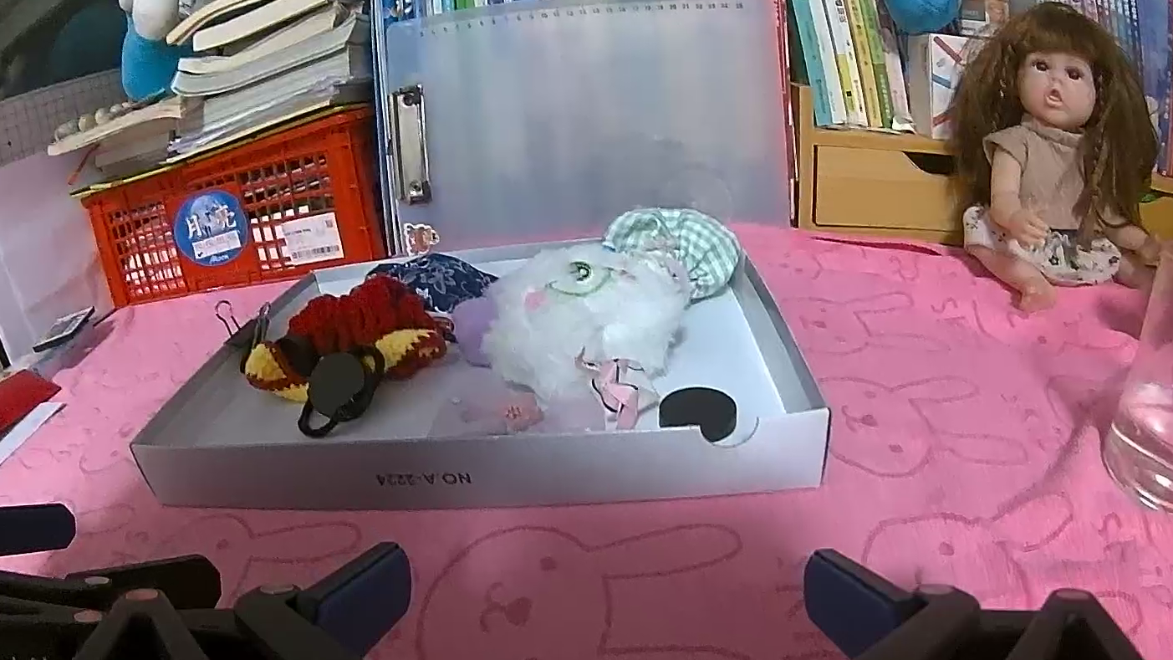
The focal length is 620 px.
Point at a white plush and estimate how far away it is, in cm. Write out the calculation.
Pixel: (558, 314)
Endpoints: (483, 339), (687, 293)
Size in pixels = √((687 − 483)² + (339 − 293)²) = 209 px
Physical size ≈ 9.9 cm
Depth = focal length × physical size ÷ size in pixels = 620 × 9.9 ÷ 209 = 29.4 cm
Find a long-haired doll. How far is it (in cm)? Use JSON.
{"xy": [1049, 115], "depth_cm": 35.0}
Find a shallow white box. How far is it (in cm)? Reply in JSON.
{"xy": [293, 469], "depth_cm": 22.2}
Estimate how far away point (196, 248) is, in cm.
52.6
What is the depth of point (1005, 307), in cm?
35.7
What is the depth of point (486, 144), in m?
0.47
